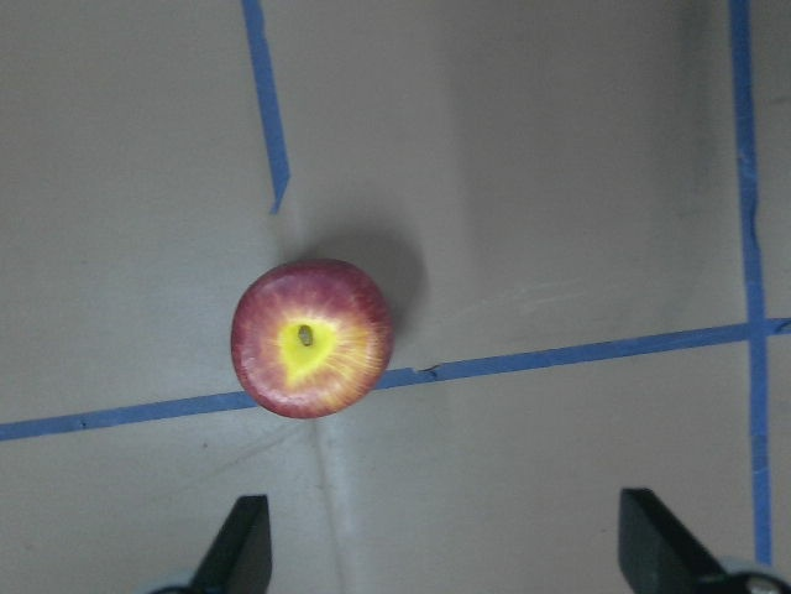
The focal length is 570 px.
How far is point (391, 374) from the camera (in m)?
0.316
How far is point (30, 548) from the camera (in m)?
0.335
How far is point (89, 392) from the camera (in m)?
0.318
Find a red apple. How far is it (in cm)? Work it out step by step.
Position in the image: (312, 333)
Opposite edges: (231, 339), (392, 339)
Span in pixels = 392 - 231 = 161 px
True span ≈ 7.1 cm
Depth = focal length · true span / span in pixels = 570 · 7.1 / 161 = 25.1 cm
